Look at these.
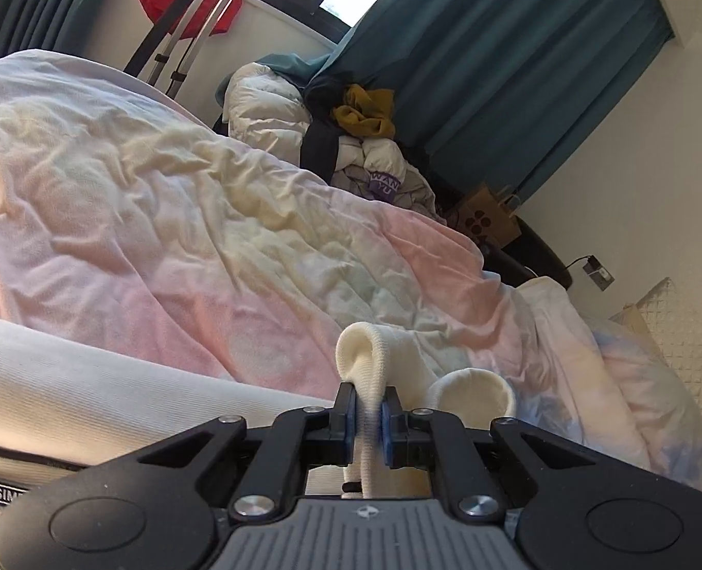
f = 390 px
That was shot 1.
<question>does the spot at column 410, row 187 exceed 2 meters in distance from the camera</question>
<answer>No.</answer>
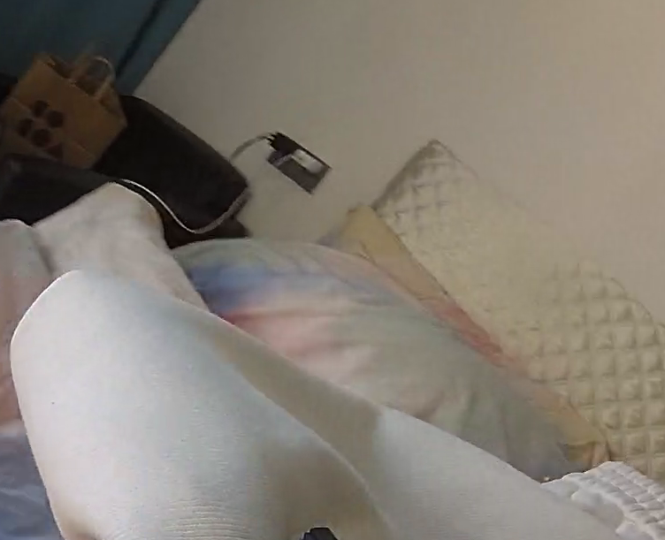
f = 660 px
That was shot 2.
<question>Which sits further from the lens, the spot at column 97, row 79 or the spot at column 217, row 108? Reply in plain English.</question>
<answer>Looking at the spot at column 217, row 108 and the spot at column 97, row 79, the one further back is the spot at column 217, row 108.</answer>
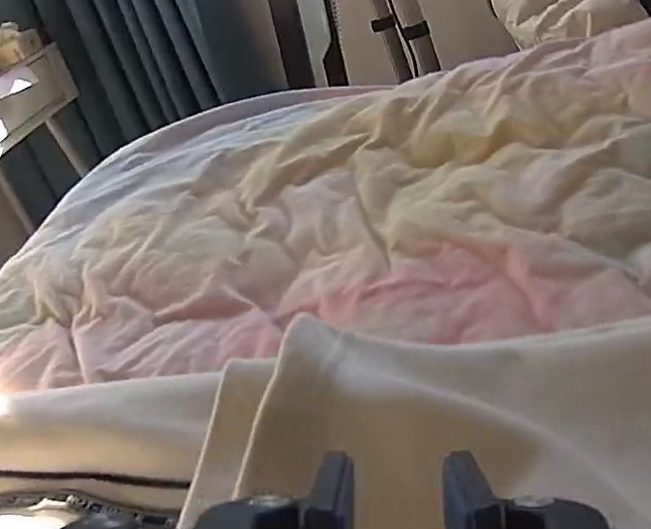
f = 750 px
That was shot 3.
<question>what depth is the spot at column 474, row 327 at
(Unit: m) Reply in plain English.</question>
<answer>The range from the camera to the spot at column 474, row 327 is 0.4 meters.</answer>
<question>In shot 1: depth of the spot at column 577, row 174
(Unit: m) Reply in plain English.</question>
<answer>The spot at column 577, row 174 sits 1.8 meters from the camera.</answer>
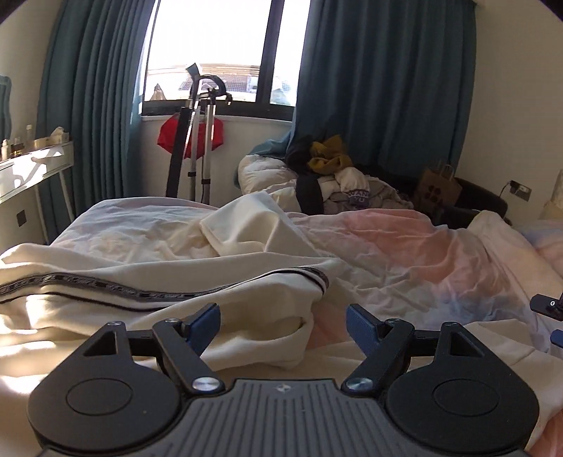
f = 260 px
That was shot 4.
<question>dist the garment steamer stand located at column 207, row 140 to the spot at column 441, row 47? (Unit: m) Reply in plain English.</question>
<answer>From the garment steamer stand located at column 207, row 140 to the spot at column 441, row 47 it is 1.8 meters.</answer>
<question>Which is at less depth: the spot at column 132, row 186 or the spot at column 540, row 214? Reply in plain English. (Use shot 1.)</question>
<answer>Checking the spot at column 132, row 186 against the spot at column 540, row 214, the one with less depth is the spot at column 132, row 186.</answer>
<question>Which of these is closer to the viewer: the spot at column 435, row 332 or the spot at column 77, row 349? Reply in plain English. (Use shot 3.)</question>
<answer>Checking the spot at column 435, row 332 against the spot at column 77, row 349, the one with less depth is the spot at column 435, row 332.</answer>
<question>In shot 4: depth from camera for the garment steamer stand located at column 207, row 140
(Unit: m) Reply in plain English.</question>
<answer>Looking through the camera, the garment steamer stand located at column 207, row 140 is about 1.2 meters away.</answer>
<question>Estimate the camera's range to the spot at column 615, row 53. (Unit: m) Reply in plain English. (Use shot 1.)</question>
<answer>The distance between the lens and the spot at column 615, row 53 is 1.5 meters.</answer>
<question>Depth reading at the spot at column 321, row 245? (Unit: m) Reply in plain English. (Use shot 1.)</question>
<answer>The spot at column 321, row 245 sits 0.5 meters from the camera.</answer>
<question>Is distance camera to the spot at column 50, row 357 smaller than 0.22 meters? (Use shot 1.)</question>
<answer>Yes.</answer>
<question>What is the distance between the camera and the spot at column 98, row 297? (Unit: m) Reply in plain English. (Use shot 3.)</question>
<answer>In camera coordinates, the spot at column 98, row 297 has a depth of 0.6 meters.</answer>
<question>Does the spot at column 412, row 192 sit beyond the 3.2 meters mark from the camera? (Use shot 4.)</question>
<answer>No.</answer>
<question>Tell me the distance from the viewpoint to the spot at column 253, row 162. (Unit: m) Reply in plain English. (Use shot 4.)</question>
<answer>The spot at column 253, row 162 is at a depth of 1.3 meters.</answer>
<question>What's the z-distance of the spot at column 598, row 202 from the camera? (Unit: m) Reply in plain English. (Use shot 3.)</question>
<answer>The camera's distance to the spot at column 598, row 202 comes out to 0.5 meters.</answer>
